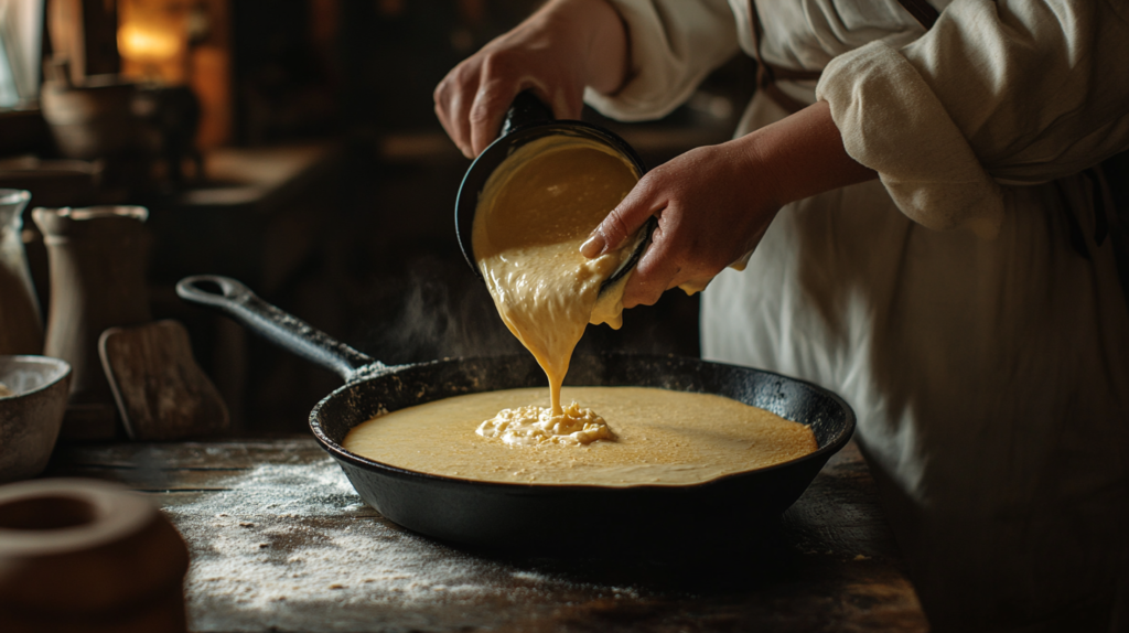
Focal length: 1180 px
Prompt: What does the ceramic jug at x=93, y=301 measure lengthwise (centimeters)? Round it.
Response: 19 cm

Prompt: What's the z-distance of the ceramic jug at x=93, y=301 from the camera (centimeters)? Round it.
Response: 99 cm

